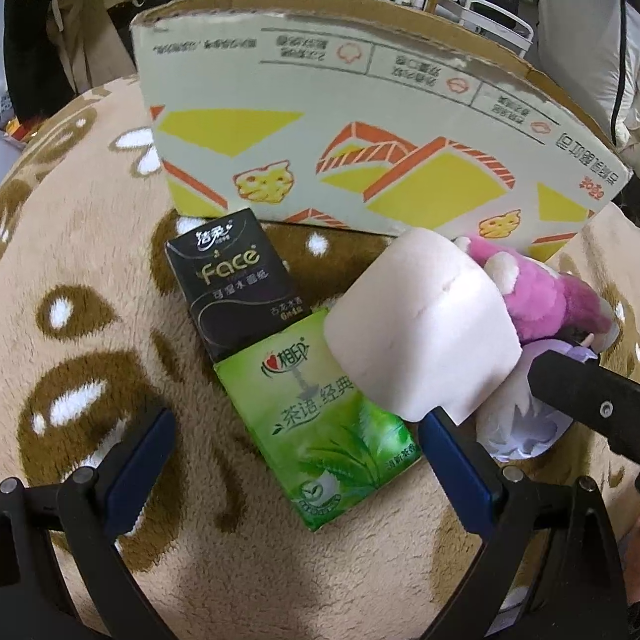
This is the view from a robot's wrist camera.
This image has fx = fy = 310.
farther one between the green tissue pack at <320, 429> and the black tissue pack at <235, 283>: black tissue pack
the black tissue pack at <235, 283> aperture needed (inches): 1.8
farther object (the cardboard box | the pale swirl-roll cushion): cardboard box
est. distance the black tissue pack at <235, 283> to the pink plush bear at <545, 303> (inches): 5.6
